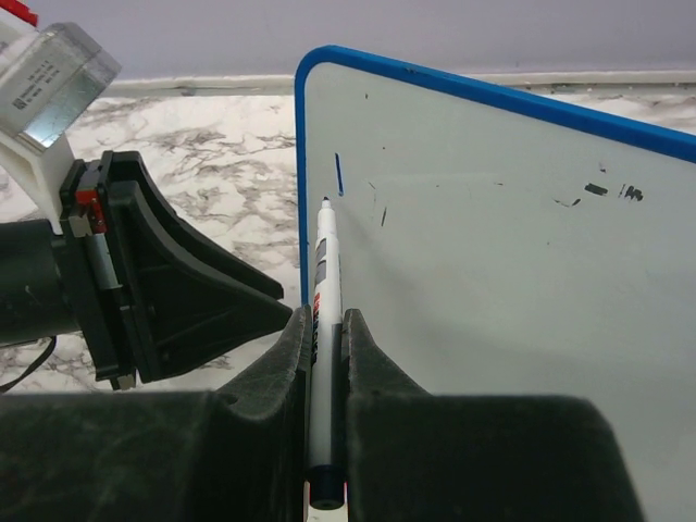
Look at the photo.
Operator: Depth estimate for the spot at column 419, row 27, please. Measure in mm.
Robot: 450
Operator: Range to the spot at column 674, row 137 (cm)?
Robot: 11.7
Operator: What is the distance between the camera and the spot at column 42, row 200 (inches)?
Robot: 6.4
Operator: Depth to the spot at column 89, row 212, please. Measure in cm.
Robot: 17.5
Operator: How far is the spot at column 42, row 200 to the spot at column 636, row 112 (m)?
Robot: 0.469
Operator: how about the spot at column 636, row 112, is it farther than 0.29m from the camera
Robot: Yep.
